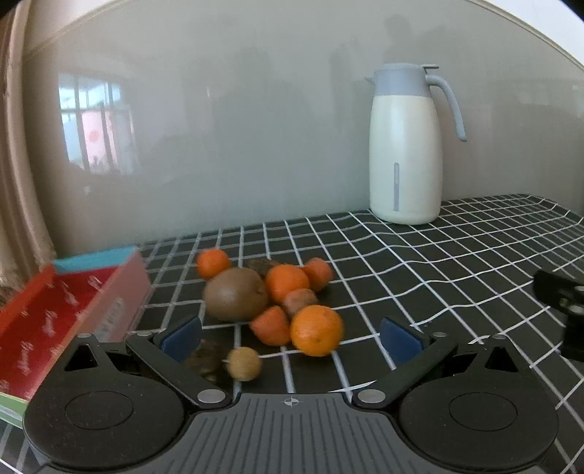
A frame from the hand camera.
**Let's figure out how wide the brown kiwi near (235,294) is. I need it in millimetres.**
Close to 58 mm.

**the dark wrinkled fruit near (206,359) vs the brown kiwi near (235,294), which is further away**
I think the brown kiwi.

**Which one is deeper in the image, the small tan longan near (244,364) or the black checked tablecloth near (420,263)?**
the black checked tablecloth

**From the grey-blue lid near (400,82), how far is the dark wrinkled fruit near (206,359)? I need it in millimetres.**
About 429 mm apart.

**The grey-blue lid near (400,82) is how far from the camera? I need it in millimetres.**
Looks like 330 mm.

